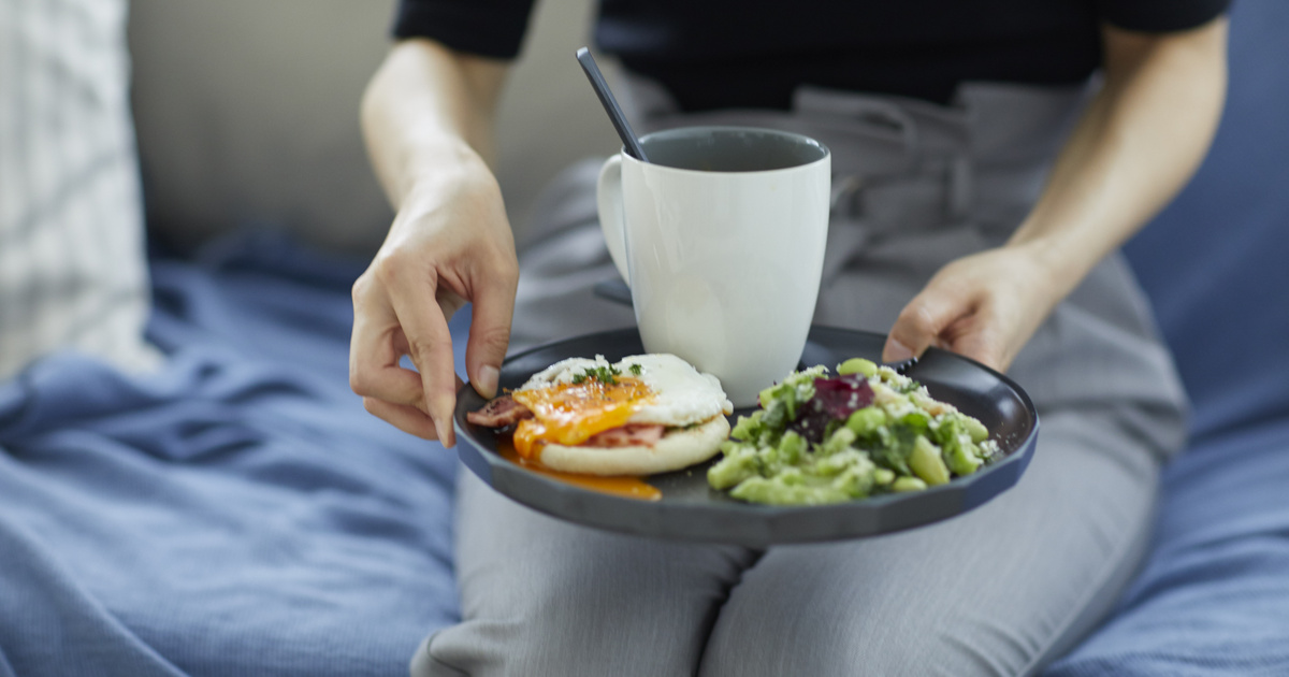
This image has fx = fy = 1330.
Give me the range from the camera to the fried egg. I'd estimate 23.5 inches.
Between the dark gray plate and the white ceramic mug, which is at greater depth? The white ceramic mug is more distant.
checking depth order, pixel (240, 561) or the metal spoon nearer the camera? The metal spoon is nearer the lens.
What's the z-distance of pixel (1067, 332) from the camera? It's 33.1 inches away.
